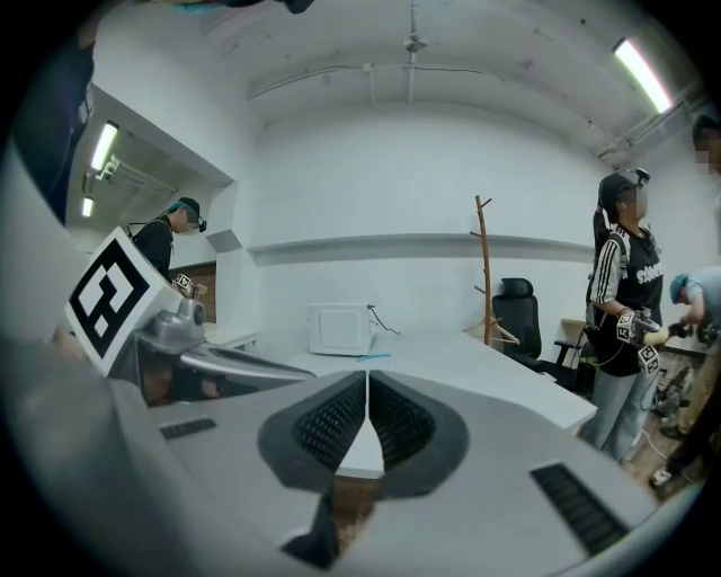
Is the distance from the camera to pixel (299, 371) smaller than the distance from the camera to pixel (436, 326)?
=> Yep
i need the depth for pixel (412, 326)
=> About 1.3 meters
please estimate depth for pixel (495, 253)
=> About 1.2 meters
